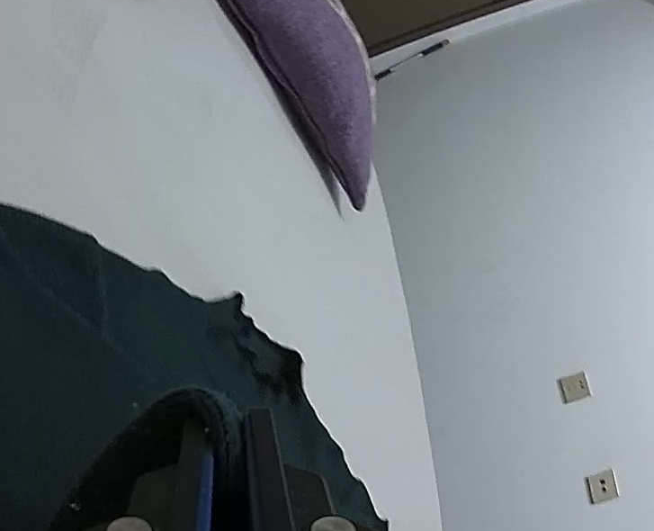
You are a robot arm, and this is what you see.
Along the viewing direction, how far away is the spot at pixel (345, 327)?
Around 66.1 cm.
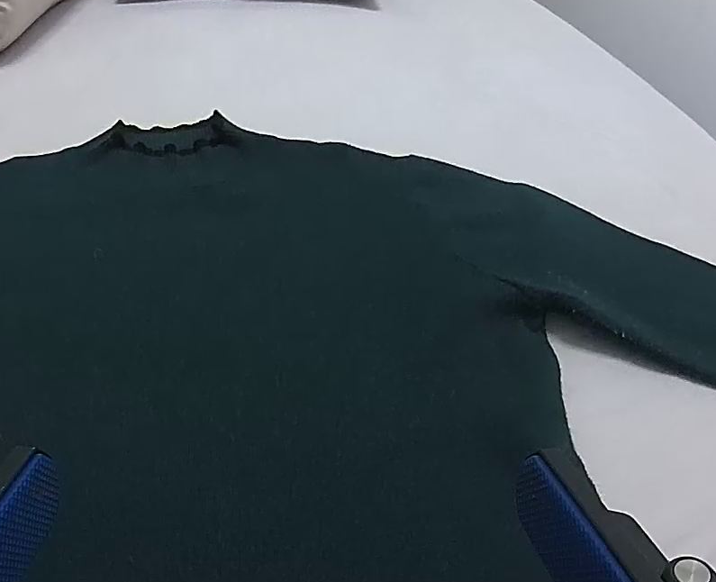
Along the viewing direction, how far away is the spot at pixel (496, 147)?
Around 50.5 cm.
